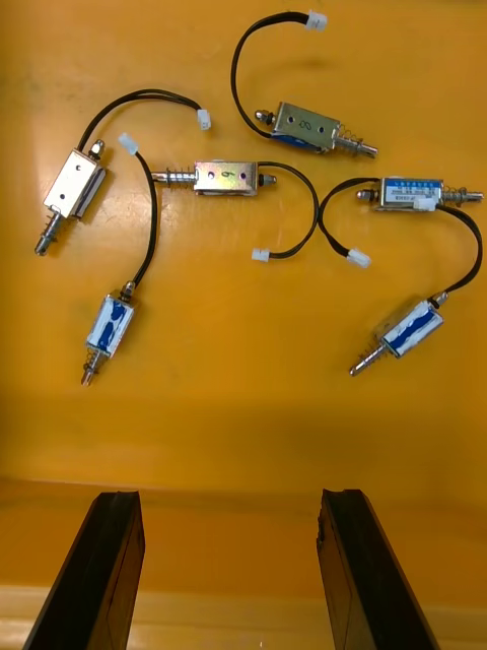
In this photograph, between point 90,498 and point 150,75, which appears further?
point 90,498

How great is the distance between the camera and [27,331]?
0.210 m

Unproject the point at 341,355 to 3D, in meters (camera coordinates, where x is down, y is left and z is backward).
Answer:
(0.022, -0.058, -0.215)

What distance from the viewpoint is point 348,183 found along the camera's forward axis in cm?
19.2

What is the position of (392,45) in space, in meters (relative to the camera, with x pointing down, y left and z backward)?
(-0.131, -0.077, -0.191)

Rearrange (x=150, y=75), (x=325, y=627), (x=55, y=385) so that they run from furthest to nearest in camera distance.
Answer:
(x=55, y=385), (x=150, y=75), (x=325, y=627)

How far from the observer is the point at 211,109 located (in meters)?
0.194

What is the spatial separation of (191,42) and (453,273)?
17.5 cm

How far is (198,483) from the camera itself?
0.225 m

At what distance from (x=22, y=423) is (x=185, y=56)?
20.8 cm

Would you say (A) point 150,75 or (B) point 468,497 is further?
(B) point 468,497

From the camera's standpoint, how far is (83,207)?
196mm

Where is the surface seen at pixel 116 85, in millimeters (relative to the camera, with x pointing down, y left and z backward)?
(-111, 57, -191)

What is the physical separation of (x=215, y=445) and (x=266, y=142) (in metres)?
0.162

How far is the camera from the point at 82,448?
0.725 feet

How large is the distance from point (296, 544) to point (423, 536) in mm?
69

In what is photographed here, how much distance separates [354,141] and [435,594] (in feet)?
0.680

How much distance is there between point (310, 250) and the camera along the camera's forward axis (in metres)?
0.206

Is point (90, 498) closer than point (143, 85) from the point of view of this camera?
No

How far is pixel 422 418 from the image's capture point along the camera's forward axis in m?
0.221

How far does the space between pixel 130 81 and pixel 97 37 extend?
25 millimetres

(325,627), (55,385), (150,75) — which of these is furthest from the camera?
(55,385)

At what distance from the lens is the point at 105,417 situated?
21.9cm
